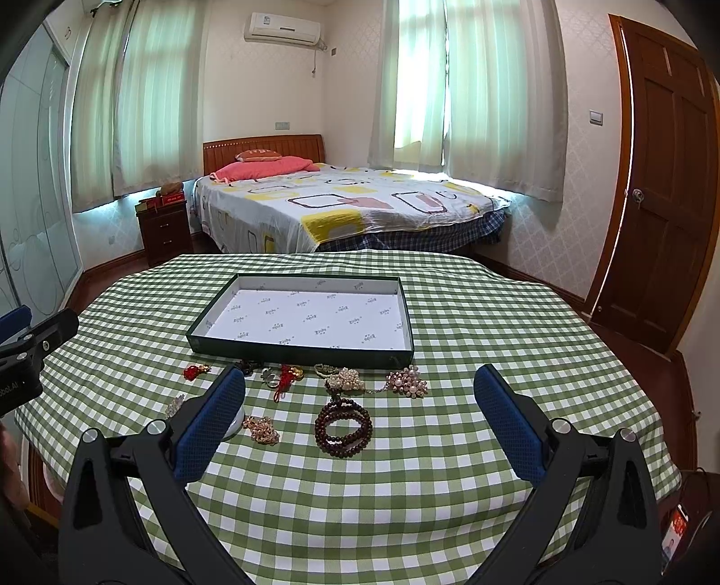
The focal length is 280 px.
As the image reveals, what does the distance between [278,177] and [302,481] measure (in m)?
2.224

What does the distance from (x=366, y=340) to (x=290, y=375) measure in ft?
0.428

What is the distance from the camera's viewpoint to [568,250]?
1371mm

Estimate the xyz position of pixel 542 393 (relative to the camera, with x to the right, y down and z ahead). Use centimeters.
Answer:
(25.6, 14.4, 30.8)

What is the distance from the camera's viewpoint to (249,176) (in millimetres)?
2014

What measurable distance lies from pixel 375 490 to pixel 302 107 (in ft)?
10.903

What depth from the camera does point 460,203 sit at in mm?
1370

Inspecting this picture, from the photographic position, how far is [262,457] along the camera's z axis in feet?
0.779

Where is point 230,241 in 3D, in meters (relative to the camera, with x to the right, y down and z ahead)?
(-0.711, -0.267, 1.391)

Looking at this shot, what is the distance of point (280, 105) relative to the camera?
2.412 metres

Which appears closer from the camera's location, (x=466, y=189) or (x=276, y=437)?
(x=276, y=437)

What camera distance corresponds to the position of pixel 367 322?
17.92 inches

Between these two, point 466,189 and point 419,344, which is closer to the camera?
point 419,344

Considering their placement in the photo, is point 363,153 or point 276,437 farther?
point 363,153

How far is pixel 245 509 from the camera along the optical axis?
0.596 feet

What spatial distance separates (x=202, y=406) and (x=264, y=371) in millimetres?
275

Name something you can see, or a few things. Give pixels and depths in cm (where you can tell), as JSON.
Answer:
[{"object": "pearl brooch", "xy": [407, 381], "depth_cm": 32.8}, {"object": "brown door", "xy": [662, 203]}, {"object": "dark wooden bead bracelet", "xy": [343, 426]}, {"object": "shallow dark green box", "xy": [297, 351], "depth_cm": 35.1}]

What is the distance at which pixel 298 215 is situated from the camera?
813 mm
